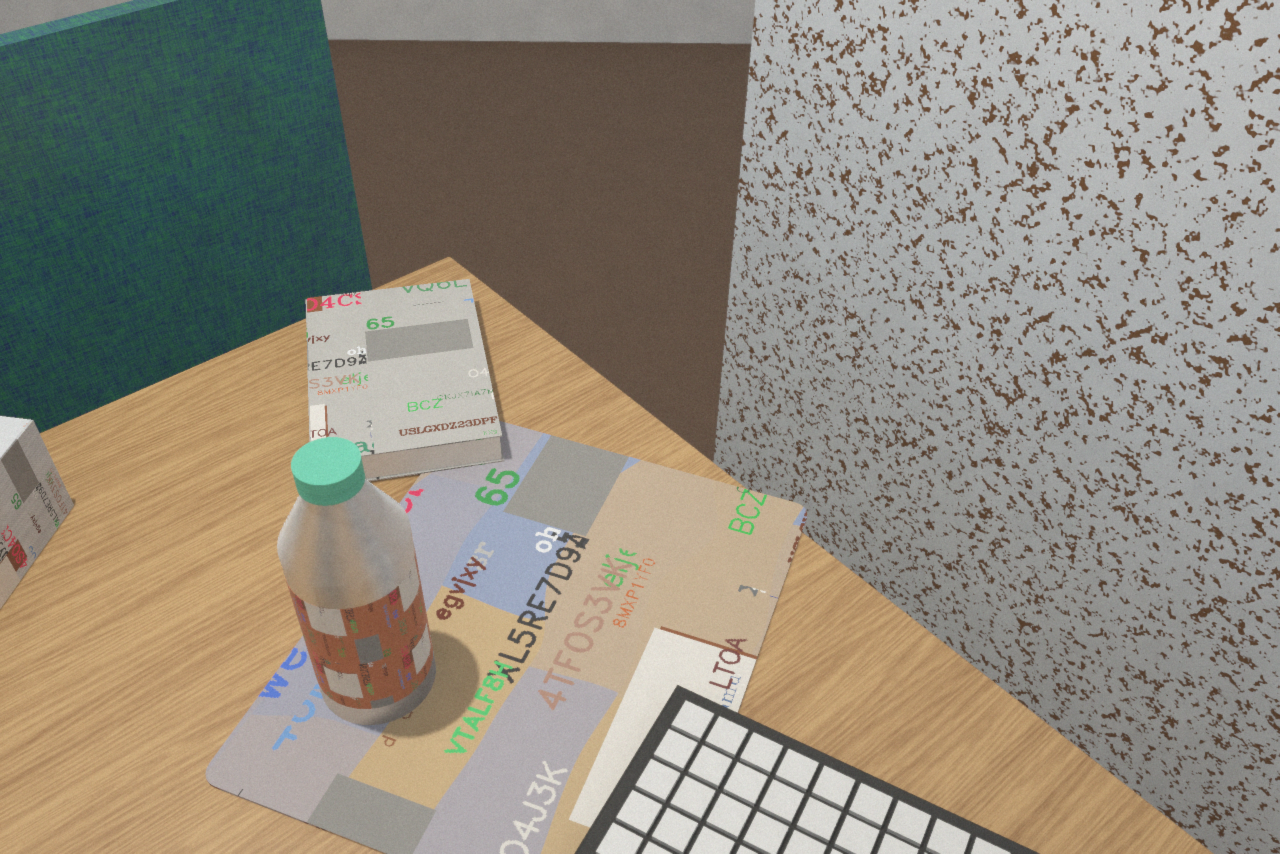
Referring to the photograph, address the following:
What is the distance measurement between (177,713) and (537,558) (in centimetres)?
21.0

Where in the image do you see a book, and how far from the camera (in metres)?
[402, 378], 0.741 metres

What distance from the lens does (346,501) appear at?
49.0cm

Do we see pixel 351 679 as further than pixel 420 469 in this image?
No

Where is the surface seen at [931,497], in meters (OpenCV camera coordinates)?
(0.289, 0.070, 1.100)

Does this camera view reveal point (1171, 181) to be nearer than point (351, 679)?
No

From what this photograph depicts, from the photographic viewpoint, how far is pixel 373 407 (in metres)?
0.719

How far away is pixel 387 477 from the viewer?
27.72 inches

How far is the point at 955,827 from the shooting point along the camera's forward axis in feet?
1.713

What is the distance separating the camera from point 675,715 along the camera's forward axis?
0.567 metres

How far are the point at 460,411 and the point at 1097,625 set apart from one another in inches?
24.87

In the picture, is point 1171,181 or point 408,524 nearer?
point 408,524

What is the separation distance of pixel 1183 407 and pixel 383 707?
62.5 centimetres

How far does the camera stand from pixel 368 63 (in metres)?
2.786

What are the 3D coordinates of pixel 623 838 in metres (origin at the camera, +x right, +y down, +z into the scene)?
(-0.008, 0.191, 0.515)

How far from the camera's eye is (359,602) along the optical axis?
509 mm

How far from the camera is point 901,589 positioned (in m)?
1.203

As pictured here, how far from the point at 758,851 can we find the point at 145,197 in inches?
27.07
